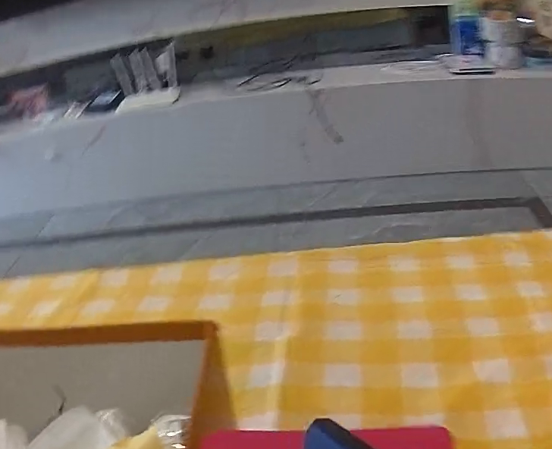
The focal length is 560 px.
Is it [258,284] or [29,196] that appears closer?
[258,284]

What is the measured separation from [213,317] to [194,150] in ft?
4.106

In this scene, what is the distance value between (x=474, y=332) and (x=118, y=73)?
1640 mm

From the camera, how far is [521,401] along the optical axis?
0.388 meters

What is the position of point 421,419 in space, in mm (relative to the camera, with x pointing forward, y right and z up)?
(387, 111, -135)

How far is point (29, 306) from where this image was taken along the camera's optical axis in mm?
575

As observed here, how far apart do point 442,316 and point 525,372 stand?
0.319ft

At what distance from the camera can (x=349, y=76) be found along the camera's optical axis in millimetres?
1705

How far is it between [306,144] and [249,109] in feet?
0.644

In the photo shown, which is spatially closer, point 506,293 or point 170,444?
point 170,444

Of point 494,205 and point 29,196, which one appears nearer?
point 494,205

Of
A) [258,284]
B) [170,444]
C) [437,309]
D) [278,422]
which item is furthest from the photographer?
[258,284]

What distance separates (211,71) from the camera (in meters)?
1.858

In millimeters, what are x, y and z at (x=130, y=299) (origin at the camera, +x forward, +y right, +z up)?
(571, -149, -77)

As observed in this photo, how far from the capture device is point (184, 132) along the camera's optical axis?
1696 mm

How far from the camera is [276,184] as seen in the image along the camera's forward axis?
5.777 feet

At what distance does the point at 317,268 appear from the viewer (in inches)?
22.75

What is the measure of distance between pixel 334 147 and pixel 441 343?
1281 millimetres

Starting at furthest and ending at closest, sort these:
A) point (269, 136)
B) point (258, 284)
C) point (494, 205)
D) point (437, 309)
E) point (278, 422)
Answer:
point (269, 136) → point (494, 205) → point (258, 284) → point (437, 309) → point (278, 422)

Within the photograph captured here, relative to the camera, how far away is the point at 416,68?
5.578 feet

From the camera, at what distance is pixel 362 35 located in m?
1.793

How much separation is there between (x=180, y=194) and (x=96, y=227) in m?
0.285

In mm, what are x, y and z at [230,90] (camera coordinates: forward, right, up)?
(1712, -129, 410)
